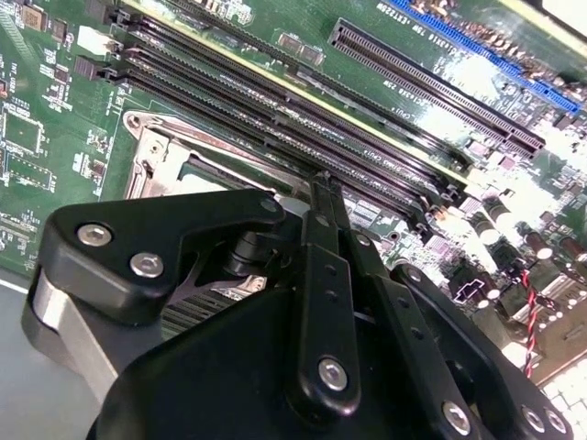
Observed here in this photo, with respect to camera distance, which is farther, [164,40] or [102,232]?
[164,40]

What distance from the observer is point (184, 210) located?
0.10 m

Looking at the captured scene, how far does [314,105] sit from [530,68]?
7.0cm

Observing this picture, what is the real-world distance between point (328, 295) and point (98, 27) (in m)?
0.13

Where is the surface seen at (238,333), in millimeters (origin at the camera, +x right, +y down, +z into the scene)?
(-11, 23, 72)

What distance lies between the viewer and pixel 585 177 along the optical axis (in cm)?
15.0

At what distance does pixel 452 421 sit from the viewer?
65 millimetres

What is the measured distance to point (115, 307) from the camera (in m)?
0.07

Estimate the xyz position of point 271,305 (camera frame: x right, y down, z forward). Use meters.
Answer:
(-0.005, 0.020, 0.083)

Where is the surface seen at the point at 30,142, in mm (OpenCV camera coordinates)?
(-117, -33, 161)

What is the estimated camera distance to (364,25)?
5.01 inches

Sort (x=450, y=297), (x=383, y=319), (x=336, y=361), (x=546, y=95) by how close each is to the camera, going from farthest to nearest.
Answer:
(x=450, y=297) > (x=546, y=95) > (x=383, y=319) > (x=336, y=361)

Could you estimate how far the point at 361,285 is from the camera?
10.7 centimetres

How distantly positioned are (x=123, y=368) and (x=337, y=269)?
0.06 metres

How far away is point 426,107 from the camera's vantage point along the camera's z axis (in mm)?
139

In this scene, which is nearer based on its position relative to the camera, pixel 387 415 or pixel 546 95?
pixel 387 415

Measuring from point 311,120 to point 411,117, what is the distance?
0.04m

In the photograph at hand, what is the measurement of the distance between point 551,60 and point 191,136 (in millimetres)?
122

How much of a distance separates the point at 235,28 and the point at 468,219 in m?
0.13

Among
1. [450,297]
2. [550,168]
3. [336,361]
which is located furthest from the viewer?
[450,297]

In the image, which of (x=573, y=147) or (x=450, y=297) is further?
(x=450, y=297)

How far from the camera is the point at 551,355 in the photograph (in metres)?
0.16

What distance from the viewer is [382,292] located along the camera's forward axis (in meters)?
0.10
